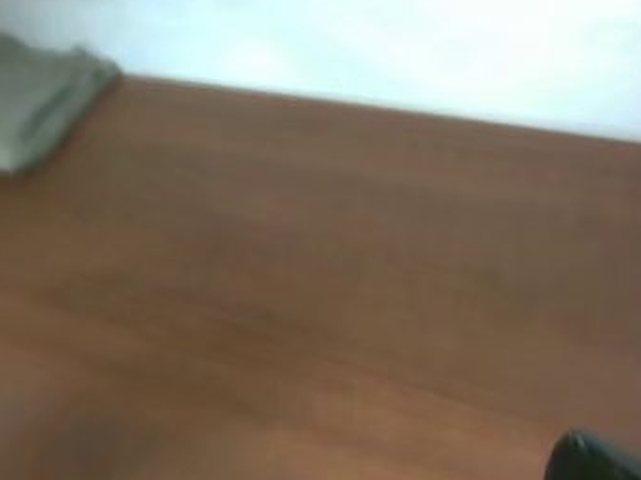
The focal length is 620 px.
The camera depth at pixel <320, 180> is 70.9 centimeters.
The camera depth at pixel <346, 114> is 80.7 centimeters.
The camera depth at pixel <539, 223> is 65.2 centimeters.
The camera depth at pixel <329, 356> is 53.2 centimeters.
The camera depth at pixel <628, 227> is 64.6 centimeters.
The camera depth at pixel <282, 441> is 47.3 centimeters.
The camera sees pixel <174, 344> at a depth of 53.9 centimeters.
